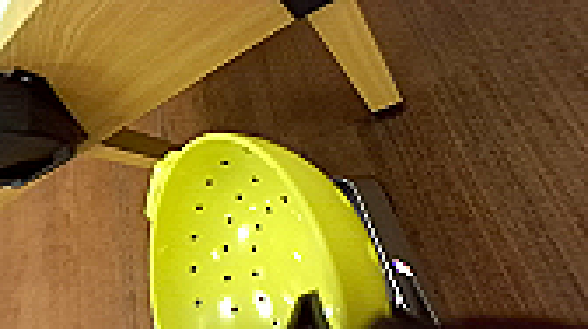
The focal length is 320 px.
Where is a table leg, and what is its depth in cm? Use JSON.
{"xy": [355, 57], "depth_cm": 62.8}
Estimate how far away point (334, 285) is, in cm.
15.7
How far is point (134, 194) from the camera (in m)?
1.492
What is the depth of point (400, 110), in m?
0.851
